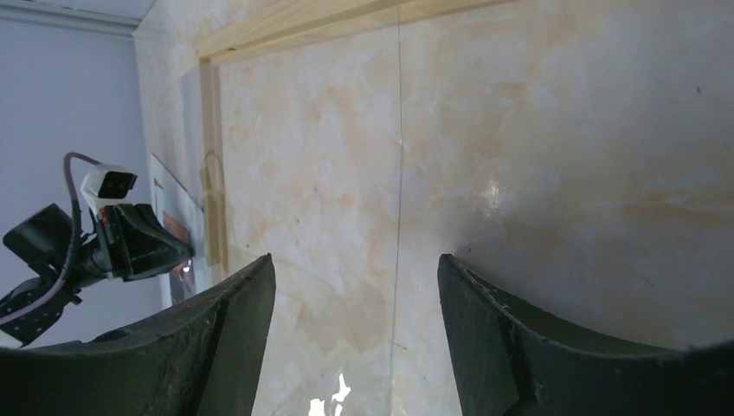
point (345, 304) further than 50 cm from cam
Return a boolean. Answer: False
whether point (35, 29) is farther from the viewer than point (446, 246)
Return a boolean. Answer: True
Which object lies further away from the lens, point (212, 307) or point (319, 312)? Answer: point (319, 312)
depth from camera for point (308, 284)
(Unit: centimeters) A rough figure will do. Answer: 25
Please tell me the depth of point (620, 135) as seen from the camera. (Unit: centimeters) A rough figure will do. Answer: 10
